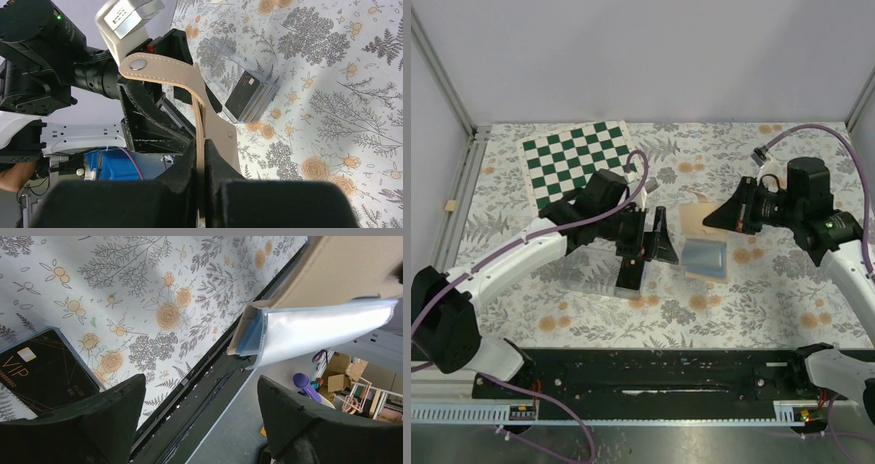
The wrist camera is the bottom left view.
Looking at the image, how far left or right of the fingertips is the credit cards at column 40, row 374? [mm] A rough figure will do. left by 145 millimetres
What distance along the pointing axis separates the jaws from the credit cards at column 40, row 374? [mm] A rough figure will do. approx. 21 millimetres
